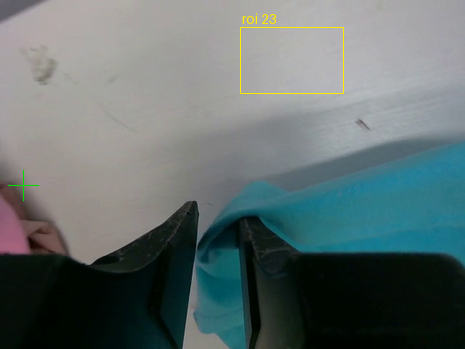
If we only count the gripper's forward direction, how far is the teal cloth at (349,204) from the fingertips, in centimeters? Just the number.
1.3
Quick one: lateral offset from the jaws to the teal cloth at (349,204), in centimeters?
right: 7.7
